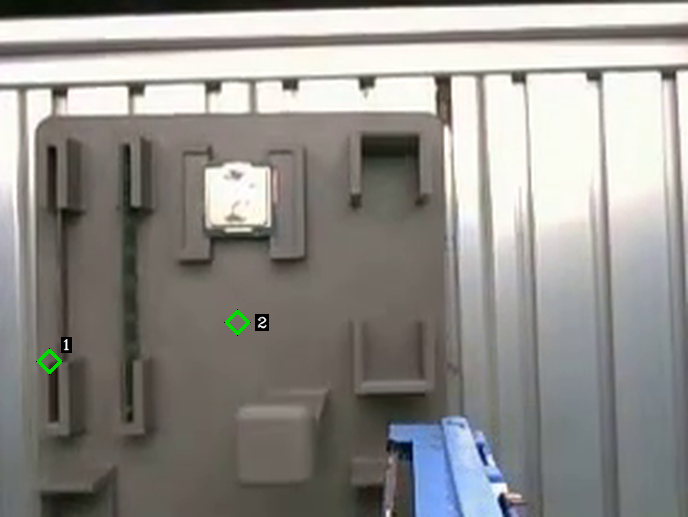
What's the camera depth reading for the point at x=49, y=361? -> 48.1cm
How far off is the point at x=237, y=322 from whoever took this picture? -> 48.9cm
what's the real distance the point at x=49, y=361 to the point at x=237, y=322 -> 9.4cm
